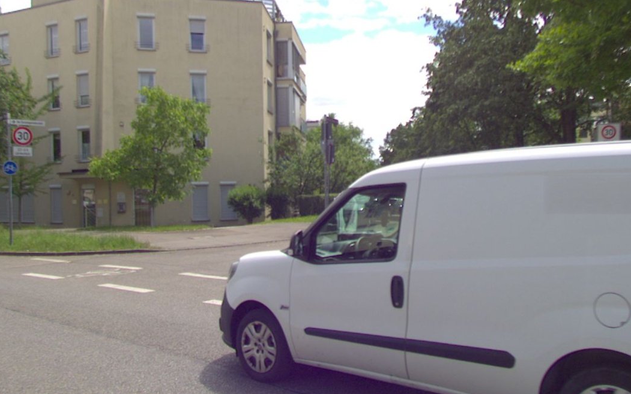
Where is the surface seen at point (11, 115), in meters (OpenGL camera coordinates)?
(-11.25, 2.93, -21.95)

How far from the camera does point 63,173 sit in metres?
32.7

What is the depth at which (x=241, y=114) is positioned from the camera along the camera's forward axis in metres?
33.1

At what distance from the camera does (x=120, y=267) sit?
13685 millimetres

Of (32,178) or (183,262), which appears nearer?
(183,262)

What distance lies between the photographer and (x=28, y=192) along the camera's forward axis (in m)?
28.9

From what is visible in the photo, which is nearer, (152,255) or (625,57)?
(625,57)

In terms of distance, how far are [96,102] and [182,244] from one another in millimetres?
15027

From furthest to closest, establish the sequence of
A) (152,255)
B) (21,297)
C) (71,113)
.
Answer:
(71,113), (152,255), (21,297)

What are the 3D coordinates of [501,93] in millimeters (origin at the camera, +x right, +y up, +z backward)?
(11043, 6016, -35947)

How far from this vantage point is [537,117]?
39826mm

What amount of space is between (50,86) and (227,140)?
10.4 m

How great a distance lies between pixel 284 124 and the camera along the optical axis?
37.7m

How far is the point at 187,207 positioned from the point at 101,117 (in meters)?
6.33

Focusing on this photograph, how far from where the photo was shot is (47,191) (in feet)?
109

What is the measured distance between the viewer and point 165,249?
16959mm

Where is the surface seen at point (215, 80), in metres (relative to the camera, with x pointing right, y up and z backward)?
(-5.50, 6.25, -32.76)

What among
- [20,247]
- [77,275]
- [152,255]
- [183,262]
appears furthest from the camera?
[20,247]

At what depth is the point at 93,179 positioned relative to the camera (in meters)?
29.8

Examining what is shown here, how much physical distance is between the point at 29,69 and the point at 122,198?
9567 millimetres

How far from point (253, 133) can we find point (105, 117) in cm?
785

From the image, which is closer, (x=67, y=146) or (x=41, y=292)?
(x=41, y=292)

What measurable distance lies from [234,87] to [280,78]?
561 centimetres
